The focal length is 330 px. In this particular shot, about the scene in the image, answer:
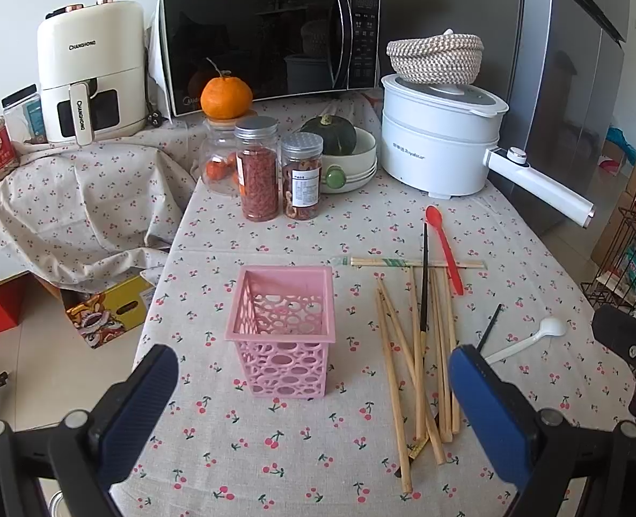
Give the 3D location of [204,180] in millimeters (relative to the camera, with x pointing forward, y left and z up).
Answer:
(542, 198, 136)

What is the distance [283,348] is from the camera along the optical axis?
22.8 centimetres

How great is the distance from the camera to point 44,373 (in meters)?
0.554

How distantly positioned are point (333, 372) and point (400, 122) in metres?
0.402

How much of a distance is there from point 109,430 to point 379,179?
0.582m

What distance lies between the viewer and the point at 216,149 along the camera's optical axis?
1.620 ft

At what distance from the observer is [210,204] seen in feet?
1.691

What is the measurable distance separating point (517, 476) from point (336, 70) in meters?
0.715

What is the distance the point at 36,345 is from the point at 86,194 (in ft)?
1.547

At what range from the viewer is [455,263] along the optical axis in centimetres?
42.1

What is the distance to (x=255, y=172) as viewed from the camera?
427mm

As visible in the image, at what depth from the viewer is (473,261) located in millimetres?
429

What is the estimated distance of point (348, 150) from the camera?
1.704 ft

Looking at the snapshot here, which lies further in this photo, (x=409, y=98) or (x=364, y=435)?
(x=409, y=98)

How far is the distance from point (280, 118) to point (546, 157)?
25.56 inches

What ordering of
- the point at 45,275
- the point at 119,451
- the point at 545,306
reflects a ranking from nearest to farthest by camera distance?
the point at 119,451
the point at 545,306
the point at 45,275

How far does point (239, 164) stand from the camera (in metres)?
0.427

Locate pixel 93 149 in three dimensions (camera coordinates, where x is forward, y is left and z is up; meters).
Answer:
(0.495, 0.425, 0.207)

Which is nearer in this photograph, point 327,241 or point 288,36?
point 327,241

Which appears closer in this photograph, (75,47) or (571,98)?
(75,47)

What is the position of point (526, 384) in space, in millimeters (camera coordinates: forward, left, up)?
(281, -222, -134)

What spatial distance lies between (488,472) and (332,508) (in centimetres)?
13.8

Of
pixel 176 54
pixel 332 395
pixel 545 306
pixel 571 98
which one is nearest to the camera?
pixel 332 395
